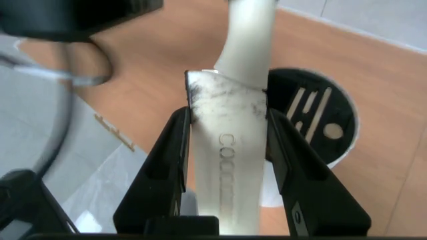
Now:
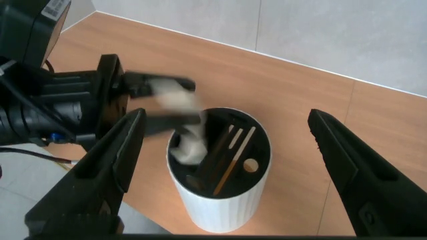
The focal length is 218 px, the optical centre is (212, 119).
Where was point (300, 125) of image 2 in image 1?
[369, 108]
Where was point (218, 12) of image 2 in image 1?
out of view
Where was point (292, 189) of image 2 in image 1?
[355, 180]
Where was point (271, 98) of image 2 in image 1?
[335, 74]
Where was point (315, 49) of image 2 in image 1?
[405, 17]
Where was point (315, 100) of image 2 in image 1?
[392, 80]
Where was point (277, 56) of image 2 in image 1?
[348, 24]
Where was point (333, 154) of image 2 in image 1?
on the gripper
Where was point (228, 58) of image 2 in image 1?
[285, 24]
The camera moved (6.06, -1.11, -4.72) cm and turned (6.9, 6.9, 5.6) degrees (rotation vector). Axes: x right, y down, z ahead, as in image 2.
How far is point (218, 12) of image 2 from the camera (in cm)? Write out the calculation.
Match in image 1: out of view, so can't triangulate
Estimated depth ~ 68.7 cm
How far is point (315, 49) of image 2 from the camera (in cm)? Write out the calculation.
Match in image 1: (405, 17)
Lens distortion: small
Without the rotation = (405, 17) rotated by (-6.9, -6.9, -5.6) degrees = (347, 40)
Parallax in x = 347 - 315 = 32 px
Pixels from centre = 347 - 212 = 135 px
Depth = (focal length * move right - pixels from centre * move ahead) / parallax = (218 * 6.06 - 135 * (-4.72)) / 32 = (1321.08 - (-637.2)) / 32 = 1958.28 / 32 = 61.2 cm
